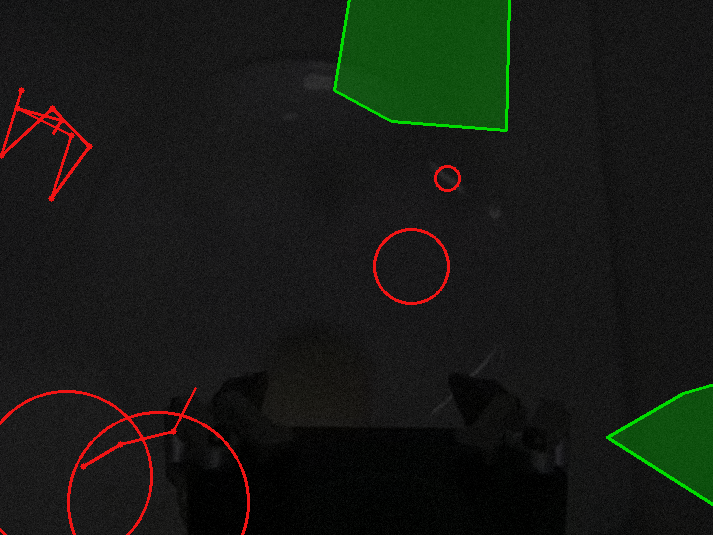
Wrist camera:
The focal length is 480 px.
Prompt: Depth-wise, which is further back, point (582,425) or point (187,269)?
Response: point (582,425)

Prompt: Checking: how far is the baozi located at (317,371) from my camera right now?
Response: 35.4cm

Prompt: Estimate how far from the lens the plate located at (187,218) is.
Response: 34.9cm

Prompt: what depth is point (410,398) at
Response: 38.1cm

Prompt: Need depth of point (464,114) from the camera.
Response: 42.3cm

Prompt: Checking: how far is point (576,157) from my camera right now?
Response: 44.7cm

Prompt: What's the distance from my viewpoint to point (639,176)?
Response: 42.8cm

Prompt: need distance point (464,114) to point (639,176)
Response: 16.5cm

